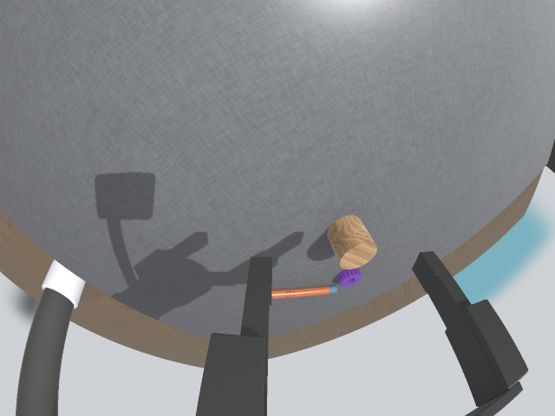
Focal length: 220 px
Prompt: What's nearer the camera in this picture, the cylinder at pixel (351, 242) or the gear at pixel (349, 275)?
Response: cylinder

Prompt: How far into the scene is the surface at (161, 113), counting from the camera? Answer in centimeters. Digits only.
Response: 14.4

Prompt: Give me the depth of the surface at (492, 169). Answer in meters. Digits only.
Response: 0.252

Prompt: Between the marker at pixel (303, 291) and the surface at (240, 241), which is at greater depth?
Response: marker at pixel (303, 291)

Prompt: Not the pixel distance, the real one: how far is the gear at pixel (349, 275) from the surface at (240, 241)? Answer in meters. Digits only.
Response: 0.182

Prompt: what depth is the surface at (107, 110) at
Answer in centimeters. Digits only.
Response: 12.8

